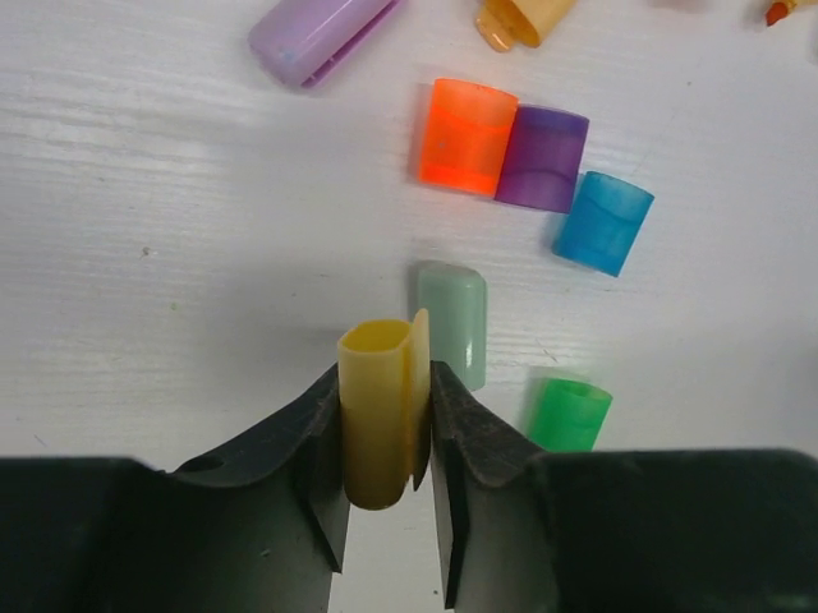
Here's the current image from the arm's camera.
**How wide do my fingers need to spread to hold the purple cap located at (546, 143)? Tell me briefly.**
Somewhere near 2.4 centimetres.

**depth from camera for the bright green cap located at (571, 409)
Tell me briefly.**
18.5 centimetres or so.

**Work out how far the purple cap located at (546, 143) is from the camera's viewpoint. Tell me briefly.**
Estimated at 15.5 centimetres.

